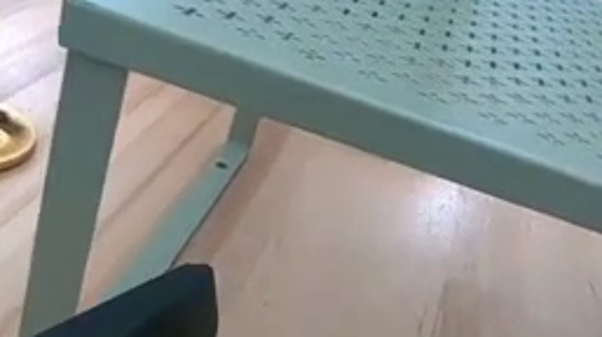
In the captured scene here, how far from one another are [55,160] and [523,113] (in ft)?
0.407

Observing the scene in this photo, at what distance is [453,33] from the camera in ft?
0.802

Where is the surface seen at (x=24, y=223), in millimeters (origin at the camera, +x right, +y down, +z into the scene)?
(-122, 25, 363)

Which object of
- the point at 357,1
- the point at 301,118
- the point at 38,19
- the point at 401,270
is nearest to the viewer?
the point at 301,118

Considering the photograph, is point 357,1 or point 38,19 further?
point 38,19

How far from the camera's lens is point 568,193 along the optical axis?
173 millimetres

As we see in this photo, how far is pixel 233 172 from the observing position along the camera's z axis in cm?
44.7

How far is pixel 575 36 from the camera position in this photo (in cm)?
28.8

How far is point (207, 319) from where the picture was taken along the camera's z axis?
4.20 inches

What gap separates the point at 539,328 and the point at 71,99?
288 millimetres

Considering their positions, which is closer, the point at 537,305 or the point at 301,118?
the point at 301,118

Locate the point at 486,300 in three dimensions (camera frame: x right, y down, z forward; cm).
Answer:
(10.1, 7.2, 40.4)

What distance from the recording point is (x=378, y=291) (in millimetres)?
387

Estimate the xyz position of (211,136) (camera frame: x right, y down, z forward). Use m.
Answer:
(-0.053, -0.019, 0.484)

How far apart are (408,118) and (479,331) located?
0.769ft

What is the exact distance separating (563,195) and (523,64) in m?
0.075

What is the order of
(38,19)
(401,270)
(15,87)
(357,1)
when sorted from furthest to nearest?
(38,19), (15,87), (401,270), (357,1)

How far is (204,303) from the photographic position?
0.105 metres

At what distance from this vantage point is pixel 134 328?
0.086 metres

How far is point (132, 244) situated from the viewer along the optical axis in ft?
1.215

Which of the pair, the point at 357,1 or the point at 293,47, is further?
the point at 357,1

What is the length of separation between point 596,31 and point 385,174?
0.215 meters

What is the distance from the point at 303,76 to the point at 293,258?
223 millimetres
